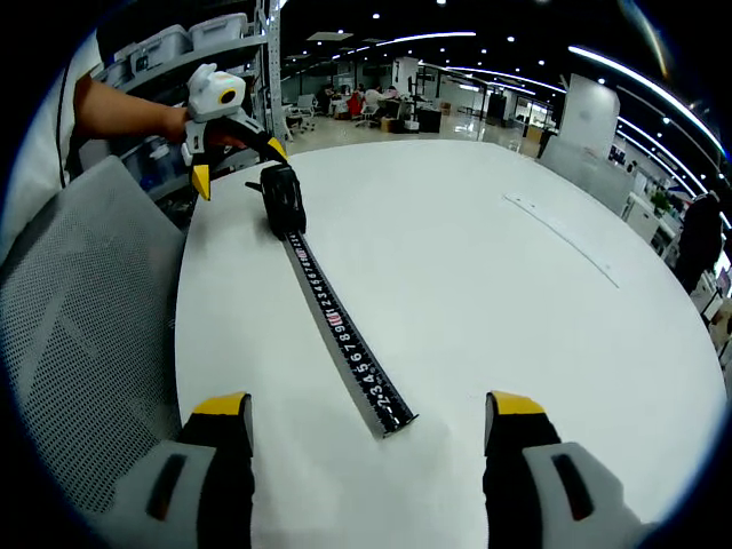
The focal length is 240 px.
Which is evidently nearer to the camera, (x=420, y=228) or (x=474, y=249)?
(x=474, y=249)

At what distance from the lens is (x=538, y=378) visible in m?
0.16

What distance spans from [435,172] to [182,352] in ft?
1.77

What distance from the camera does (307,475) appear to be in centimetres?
11.6

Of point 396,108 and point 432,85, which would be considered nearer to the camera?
point 396,108

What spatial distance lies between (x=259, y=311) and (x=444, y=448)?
0.19m

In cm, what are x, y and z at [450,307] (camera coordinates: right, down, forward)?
(7.5, 2.3, 21.8)

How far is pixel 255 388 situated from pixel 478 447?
17.0 centimetres

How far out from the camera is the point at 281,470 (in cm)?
11.6

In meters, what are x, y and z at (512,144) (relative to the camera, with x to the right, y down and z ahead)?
(3.123, -3.031, 3.978)

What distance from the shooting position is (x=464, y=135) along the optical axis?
3.74 metres

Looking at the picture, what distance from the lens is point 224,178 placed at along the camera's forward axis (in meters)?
0.48

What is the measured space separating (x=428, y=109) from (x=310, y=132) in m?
2.35

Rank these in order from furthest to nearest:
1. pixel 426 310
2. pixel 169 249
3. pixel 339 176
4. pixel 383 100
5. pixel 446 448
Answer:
pixel 383 100 > pixel 339 176 > pixel 169 249 > pixel 426 310 > pixel 446 448

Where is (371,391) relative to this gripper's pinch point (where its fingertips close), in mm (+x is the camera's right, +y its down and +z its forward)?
(-3, 11, 25)

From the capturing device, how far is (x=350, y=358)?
169 millimetres

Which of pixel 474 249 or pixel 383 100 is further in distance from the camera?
pixel 383 100

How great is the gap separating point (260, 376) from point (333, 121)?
5736 millimetres

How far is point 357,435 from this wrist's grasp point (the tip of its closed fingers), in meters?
0.04

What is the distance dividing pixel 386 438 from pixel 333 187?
0.39 m

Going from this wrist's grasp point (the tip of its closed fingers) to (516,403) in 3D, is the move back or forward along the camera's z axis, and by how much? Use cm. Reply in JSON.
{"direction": "back", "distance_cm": 5.0}

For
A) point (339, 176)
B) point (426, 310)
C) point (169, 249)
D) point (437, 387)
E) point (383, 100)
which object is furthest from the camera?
point (383, 100)

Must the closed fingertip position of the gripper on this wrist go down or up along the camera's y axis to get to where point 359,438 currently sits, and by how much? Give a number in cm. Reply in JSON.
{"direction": "down", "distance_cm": 4.2}

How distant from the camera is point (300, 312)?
0.21 m

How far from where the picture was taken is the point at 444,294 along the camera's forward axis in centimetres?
22.9

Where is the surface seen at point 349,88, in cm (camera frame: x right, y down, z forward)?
(-50.0, -465.8, 440.0)

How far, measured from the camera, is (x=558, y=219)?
377 mm
